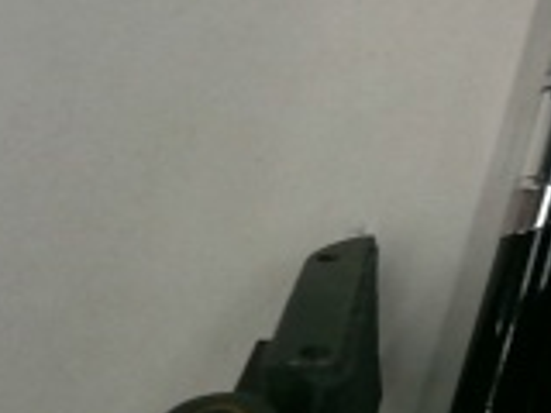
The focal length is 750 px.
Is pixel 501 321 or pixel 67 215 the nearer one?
pixel 501 321

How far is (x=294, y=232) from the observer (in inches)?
4.54

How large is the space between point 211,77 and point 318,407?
6.9 cm

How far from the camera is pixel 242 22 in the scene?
12.3 centimetres

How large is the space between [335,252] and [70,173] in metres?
0.051

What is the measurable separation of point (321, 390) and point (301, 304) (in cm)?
1.5

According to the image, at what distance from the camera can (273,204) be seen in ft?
0.383

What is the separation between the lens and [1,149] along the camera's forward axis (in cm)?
12.7

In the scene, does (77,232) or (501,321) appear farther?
(77,232)

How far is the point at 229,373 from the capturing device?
4.46 inches

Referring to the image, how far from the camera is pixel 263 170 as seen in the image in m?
0.118

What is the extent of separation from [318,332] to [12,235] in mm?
67

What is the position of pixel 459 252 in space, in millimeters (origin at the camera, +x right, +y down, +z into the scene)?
(28, 7, 110)

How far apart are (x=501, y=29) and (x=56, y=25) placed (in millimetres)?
70

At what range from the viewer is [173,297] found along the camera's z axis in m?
0.117

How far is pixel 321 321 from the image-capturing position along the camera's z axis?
0.076 meters

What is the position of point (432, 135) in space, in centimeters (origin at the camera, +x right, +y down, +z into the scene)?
(2.4, -1.1, 11.4)

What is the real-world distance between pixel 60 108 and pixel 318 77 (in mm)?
40

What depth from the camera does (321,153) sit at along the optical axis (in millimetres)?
117

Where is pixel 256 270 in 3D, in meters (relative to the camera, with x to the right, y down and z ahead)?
(-0.002, 0.010, 0.115)
